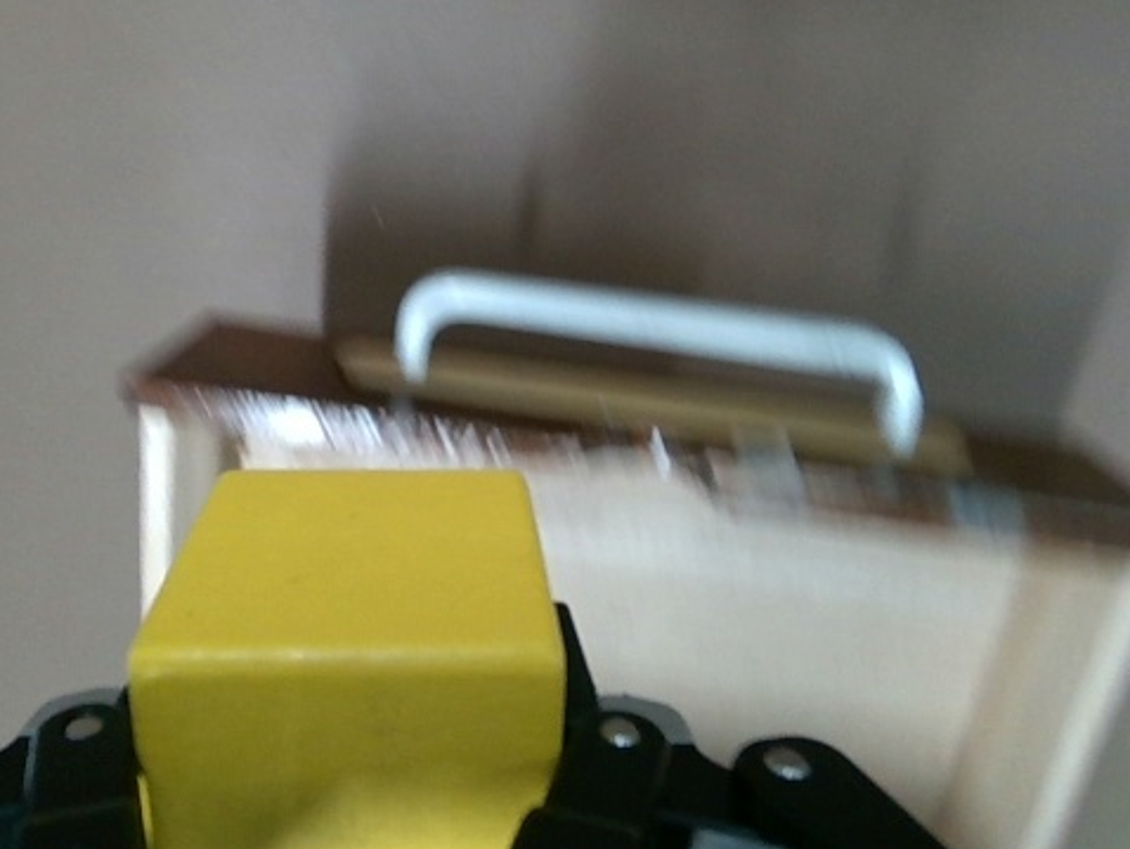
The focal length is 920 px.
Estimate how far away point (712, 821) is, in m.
0.105
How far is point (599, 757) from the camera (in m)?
0.109
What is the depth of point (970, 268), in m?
0.411
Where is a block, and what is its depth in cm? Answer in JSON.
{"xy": [341, 632], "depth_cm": 10.9}
